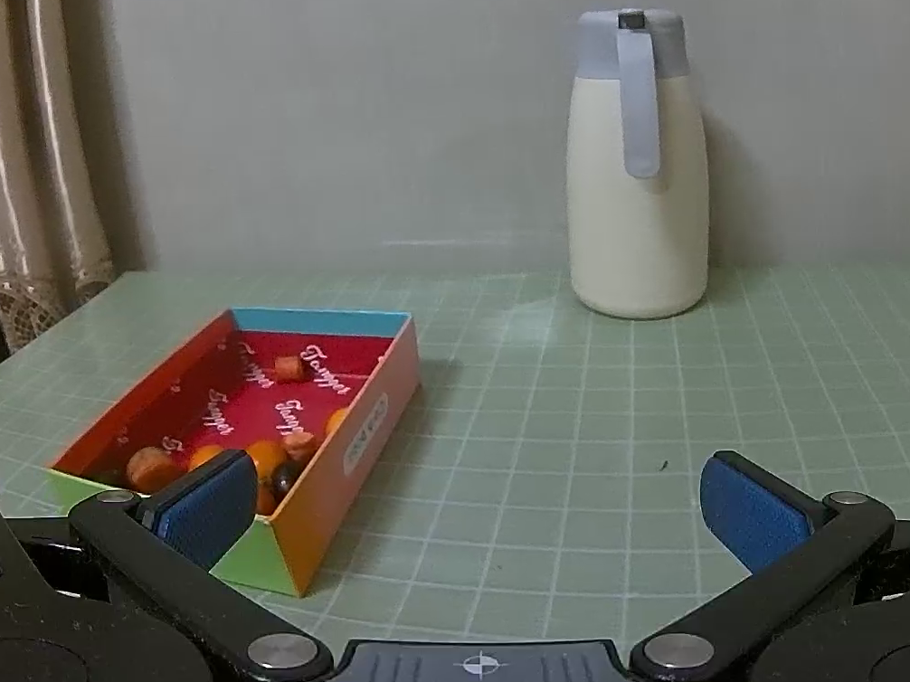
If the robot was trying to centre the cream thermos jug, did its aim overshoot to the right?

No.

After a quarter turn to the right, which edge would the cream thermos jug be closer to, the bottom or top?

Bottom.

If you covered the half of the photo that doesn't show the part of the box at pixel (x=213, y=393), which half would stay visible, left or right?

Left.

